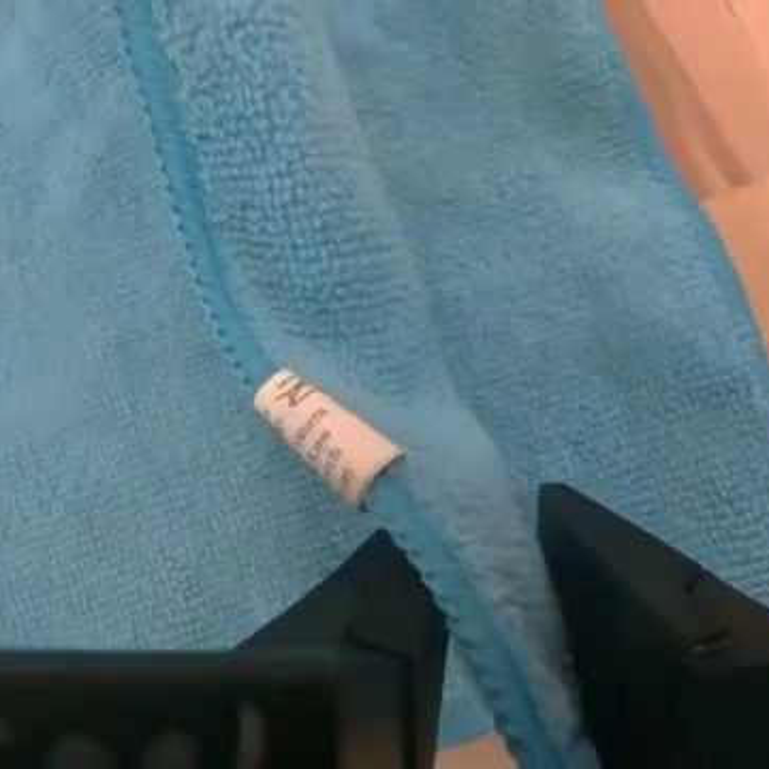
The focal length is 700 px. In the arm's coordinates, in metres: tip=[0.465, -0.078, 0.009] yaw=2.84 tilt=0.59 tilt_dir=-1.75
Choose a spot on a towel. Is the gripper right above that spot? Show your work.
Towel: at (110, 203)
Going straight down, the gripper lands at: (495, 511)
Offset right in the image ≈ -0.075 m
Offset up in the image ≈ 0.059 m
Image right, in the arm's axes = (cos(yaw), sin(yaw)) = (cos(2.84), sin(2.84)) = (-0.955, 0.297)
Image up, in the arm's axes = (-sin(yaw), cos(yaw)) = (-0.297, -0.955)
Move = offset right · image right + offset up · image up = -0.075 · (-0.955, 0.297) + 0.059 · (-0.297, -0.955) = (0.054, -0.079) m
New position = tip + move = (0.465, -0.078) + (0.054, -0.079) = (0.519, -0.157) m
Distance to move = √(0.054² + (-0.079)²) = 0.096 m
Lined up (within 0.02 m)? 0.096 ≥ 0.02, so no
